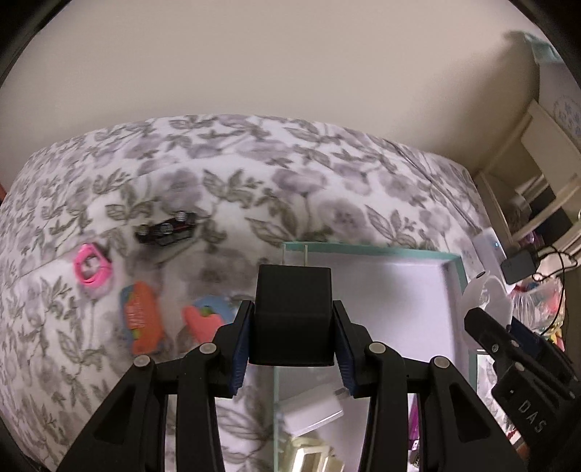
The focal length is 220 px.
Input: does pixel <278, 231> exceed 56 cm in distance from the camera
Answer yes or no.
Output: No.
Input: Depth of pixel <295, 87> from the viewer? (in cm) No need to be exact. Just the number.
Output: 31
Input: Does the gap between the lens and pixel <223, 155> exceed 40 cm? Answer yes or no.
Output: No.
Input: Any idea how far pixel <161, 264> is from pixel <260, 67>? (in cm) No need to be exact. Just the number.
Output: 33
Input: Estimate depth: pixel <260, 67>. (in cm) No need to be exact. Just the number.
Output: 27
